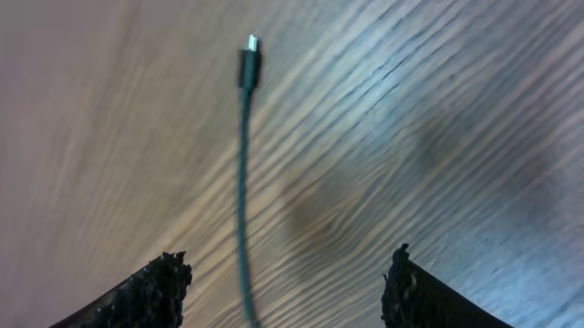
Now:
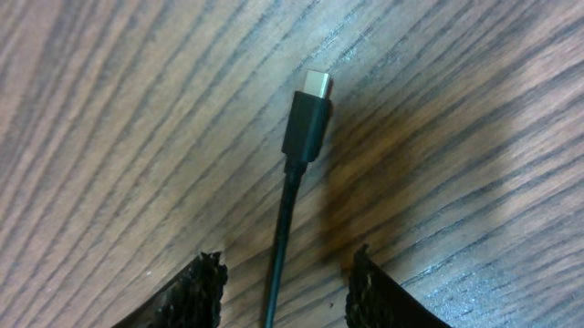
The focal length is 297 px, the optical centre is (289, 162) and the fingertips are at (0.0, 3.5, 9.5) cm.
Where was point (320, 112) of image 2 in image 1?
[253, 58]
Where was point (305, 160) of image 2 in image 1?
[248, 87]
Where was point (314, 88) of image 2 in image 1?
[247, 45]
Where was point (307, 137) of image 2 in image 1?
[246, 72]
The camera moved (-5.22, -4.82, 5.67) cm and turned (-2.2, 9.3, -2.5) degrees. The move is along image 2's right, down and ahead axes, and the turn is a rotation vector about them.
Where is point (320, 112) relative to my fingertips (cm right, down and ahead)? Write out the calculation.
In image 1: (253, 58)
Lens distortion: small
With the camera's turn undone = (253, 58) rotated by (2.2, -9.3, 2.5) degrees = (207, 39)
Parallax in x = 207 - 320 = -113 px
Pixels from centre = 207 - 289 = -82 px
Depth = (focal length × move right - pixels from centre × move ahead) / parallax = (297 × (-5.22) - (-82) × 5.67) / (-113) = (-1550.34 - (-464.94)) / (-113) = -1085.4 / (-113) = 9.6 cm
Right of the camera = (x - centre x) × depth / focal length = (320 - 289) × 9.6 / 297 = 1.0 cm
Down from the camera = (y - centre y) × depth / focal length = (112 - 162) × 9.6 / 297 = -1.6 cm
From the fingertips = (right, down, depth) - fingertips = (1.0, -1.6, 9.6) - (0.0, 3.5, 9.5) = (1.0, -5.1, 0.1) cm
If I closed now, would that point be between the fingertips? no
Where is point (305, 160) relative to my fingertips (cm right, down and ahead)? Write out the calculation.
In image 1: (248, 87)
Lens distortion: small
With the camera's turn undone = (248, 87) rotated by (2.2, -9.3, 2.5) degrees = (200, 69)
Parallax in x = 200 - 305 = -105 px
Pixels from centre = 200 - 289 = -89 px
Depth = (focal length × move right - pixels from centre × move ahead) / parallax = (297 × (-5.22) - (-89) × 5.67) / (-105) = (-1550.34 - (-504.63)) / (-105) = -1045.71 / (-105) = 10.0 cm
Right of the camera = (x - centre x) × depth / focal length = (305 - 289) × 10.0 / 297 = 0.5 cm
Down from the camera = (y - centre y) × depth / focal length = (160 - 162) × 10.0 / 297 = -0.1 cm
From the fingertips = (right, down, depth) - fingertips = (0.5, -0.1, 10.0) - (0.0, 3.5, 9.5) = (0.5, -3.6, 0.5) cm
If I closed now, would that point be between the fingertips? no
